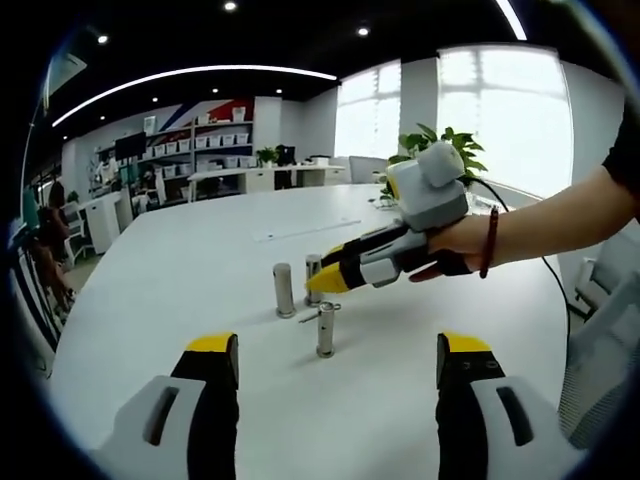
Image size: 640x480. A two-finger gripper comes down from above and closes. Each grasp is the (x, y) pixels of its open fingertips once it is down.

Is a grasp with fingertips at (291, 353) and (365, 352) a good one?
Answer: No

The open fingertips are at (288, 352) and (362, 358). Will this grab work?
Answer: No

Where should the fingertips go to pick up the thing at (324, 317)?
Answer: [[294, 329], [361, 333]]

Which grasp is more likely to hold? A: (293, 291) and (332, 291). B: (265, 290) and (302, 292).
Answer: B

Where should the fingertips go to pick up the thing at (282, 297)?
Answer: [[266, 291], [301, 288]]

